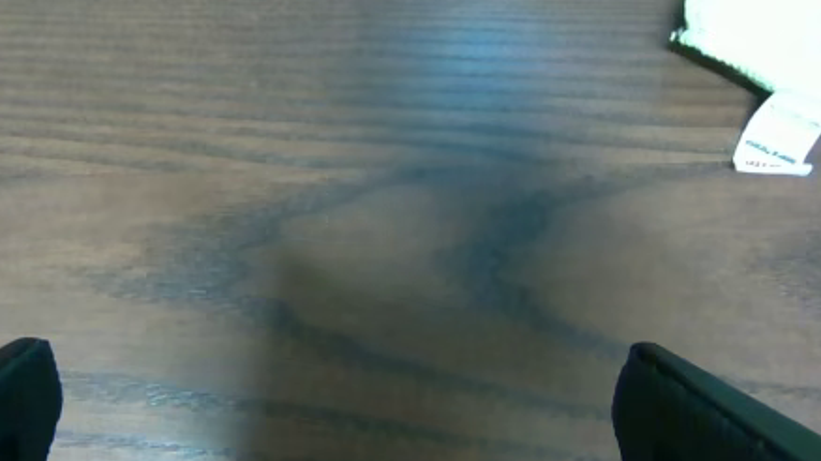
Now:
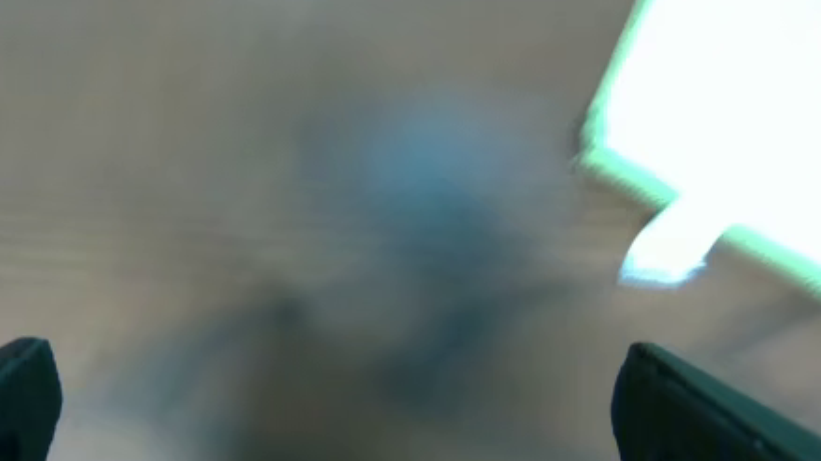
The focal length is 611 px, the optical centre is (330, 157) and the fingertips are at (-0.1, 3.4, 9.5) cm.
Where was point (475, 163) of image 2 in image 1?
[554, 41]
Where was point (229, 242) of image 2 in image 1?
[274, 130]
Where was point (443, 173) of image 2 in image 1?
[516, 52]
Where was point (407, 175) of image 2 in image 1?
[475, 55]
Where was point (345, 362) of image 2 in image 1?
[402, 252]
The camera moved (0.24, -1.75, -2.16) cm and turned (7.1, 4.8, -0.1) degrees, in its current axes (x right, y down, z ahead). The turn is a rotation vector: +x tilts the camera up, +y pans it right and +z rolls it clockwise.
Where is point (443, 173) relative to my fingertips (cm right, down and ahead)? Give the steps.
In image 1: (516, 52)
Lens distortion: small
With the camera's turn undone = (516, 52) rotated by (-7.1, -4.8, 0.1) degrees = (459, 130)
Shift in y = 130 - 173 = -43 px
Pixels from centre = 130 - 157 = -27 px
Depth = (focal length * move down - pixels from centre * move ahead) / shift = (611 * (-1.75) - (-27) * (-2.16)) / (-43) = (-1069.25 - 58.32) / (-43) = -1127.57 / (-43) = 26.2 cm
Right of the camera = (x - centre x) * depth / focal length = (443 - 330) * 26.2 / 611 = 4.8 cm
Down from the camera = (y - centre y) * depth / focal length = (173 - 157) * 26.2 / 611 = 0.7 cm
From the fingertips = (right, down, depth) - fingertips = (4.8, 0.7, 26.2) - (-0.1, 3.4, 9.5) = (4.9, -2.7, 16.7) cm
If I closed now, would that point be between the fingertips? no
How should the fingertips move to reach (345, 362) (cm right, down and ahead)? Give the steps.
In image 1: (402, 252)
Lens distortion: small
With the camera's turn undone = (402, 252) rotated by (-7.1, -4.8, 0.1) degrees = (351, 331)
Shift in y = 331 - 362 = -31 px
Pixels from centre = 331 - 157 = 174 px
Depth = (focal length * move down - pixels from centre * move ahead) / shift = (611 * (-1.75) - 174 * (-2.16)) / (-31) = (-1069.25 - (-375.84)) / (-31) = -693.41 / (-31) = 22.4 cm
Right of the camera = (x - centre x) * depth / focal length = (345 - 330) * 22.4 / 611 = 0.5 cm
Down from the camera = (y - centre y) * depth / focal length = (362 - 157) * 22.4 / 611 = 7.5 cm
From the fingertips = (right, down, depth) - fingertips = (0.5, 7.5, 22.4) - (-0.1, 3.4, 9.5) = (0.6, 4.1, 12.9) cm
If I closed now, would that point be between the fingertips? no
